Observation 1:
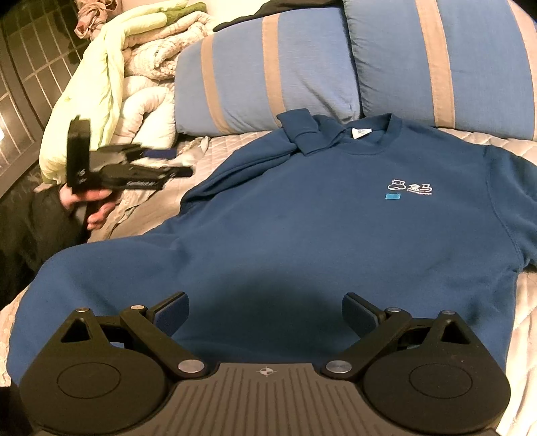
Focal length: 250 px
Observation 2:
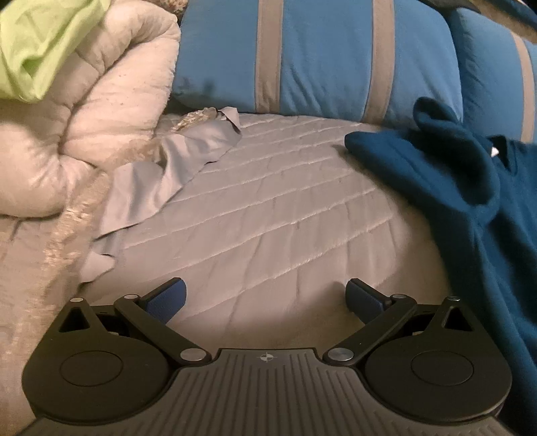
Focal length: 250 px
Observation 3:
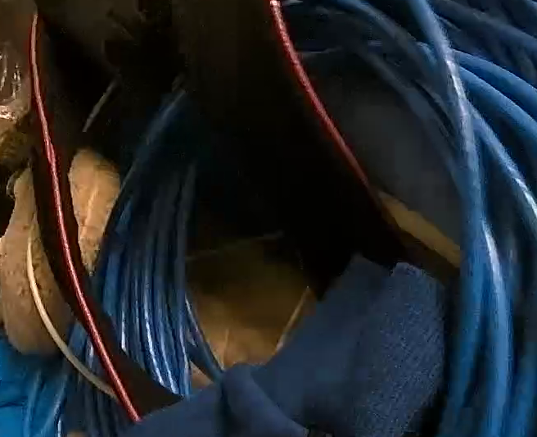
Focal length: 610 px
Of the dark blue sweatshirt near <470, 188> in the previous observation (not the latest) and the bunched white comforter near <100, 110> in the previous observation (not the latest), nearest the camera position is the dark blue sweatshirt.
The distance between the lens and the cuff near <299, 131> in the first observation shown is 44.5 cm.
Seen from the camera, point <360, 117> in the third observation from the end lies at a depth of 49.3 cm.
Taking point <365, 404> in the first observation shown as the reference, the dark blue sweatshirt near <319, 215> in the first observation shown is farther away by 27.1 cm.
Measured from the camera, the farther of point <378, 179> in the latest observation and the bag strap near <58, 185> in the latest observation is the bag strap near <58, 185> in the latest observation.
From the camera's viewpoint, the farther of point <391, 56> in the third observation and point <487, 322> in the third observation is point <391, 56> in the third observation.
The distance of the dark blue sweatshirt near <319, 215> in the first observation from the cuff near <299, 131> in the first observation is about 21.5 cm.
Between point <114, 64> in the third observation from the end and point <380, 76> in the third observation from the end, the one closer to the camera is point <380, 76> in the third observation from the end.
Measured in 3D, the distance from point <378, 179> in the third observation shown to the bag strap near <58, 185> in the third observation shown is 13.7 cm.
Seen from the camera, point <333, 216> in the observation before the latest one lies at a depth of 21.3 cm.
